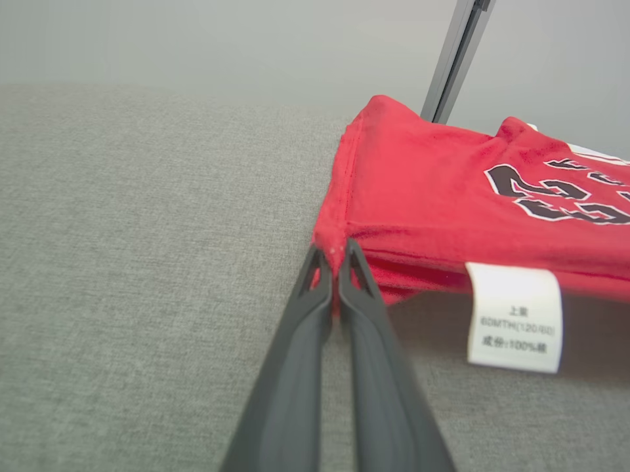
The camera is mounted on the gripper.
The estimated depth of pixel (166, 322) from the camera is 0.155 m.
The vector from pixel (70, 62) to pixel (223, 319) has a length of 0.807 m.
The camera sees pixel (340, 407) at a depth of 0.133 m.
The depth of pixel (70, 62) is 0.681 m.
